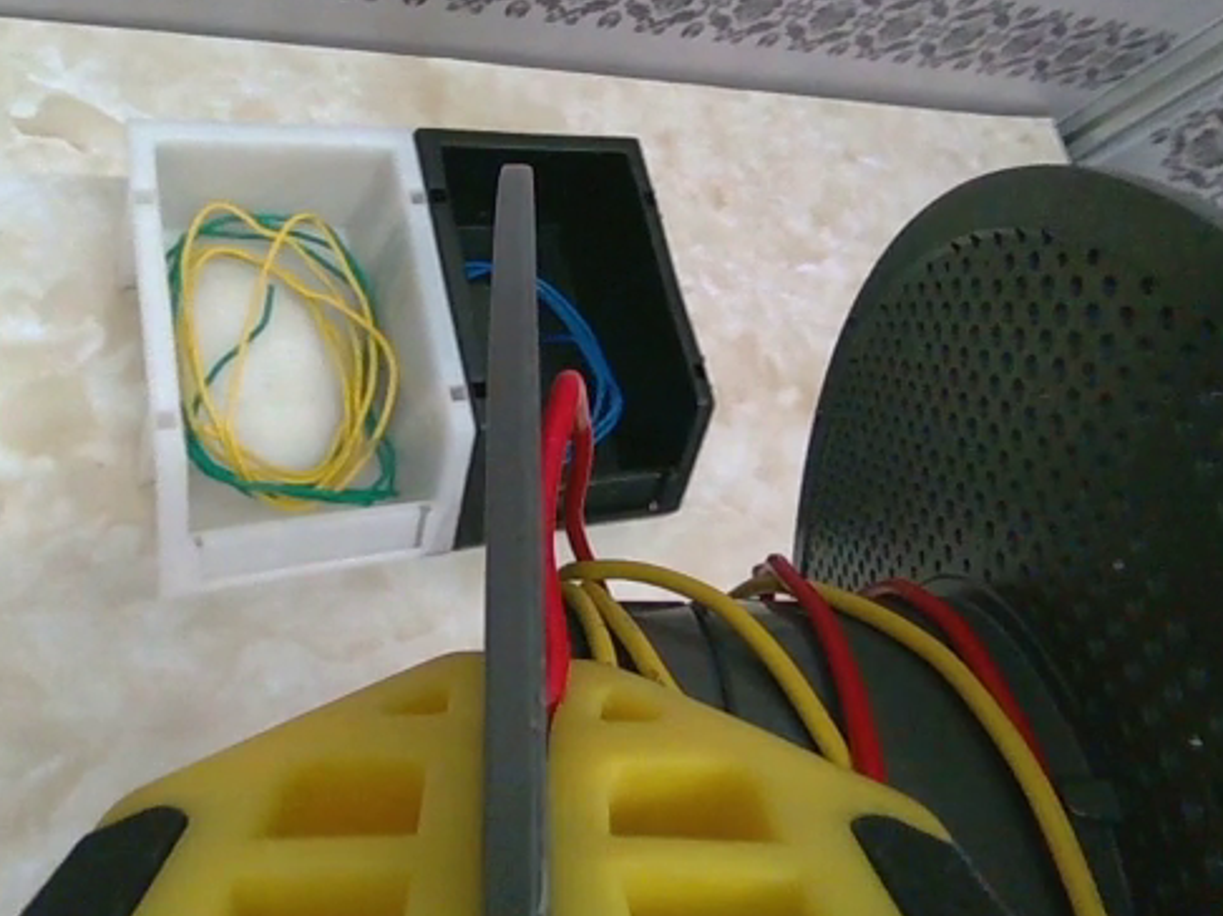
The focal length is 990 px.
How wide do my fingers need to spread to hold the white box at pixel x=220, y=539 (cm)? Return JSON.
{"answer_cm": 12}
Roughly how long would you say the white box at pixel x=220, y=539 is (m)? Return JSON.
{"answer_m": 0.18}
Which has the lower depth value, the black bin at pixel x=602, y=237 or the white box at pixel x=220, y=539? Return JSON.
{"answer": "white box"}
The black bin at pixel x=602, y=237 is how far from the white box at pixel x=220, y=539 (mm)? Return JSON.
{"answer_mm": 245}
